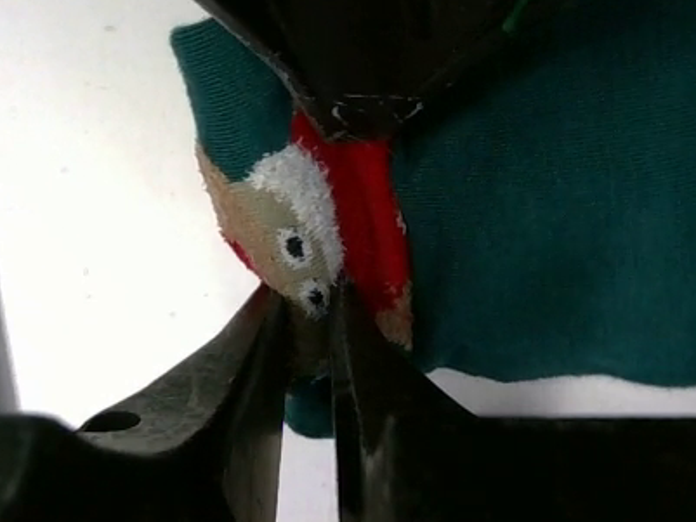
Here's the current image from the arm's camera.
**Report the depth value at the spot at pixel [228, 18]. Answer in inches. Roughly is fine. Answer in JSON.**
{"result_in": 4}

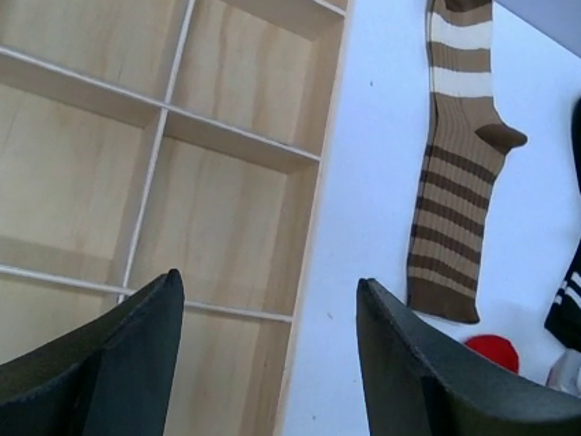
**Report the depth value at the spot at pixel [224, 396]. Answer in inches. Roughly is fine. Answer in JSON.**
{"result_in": 14}

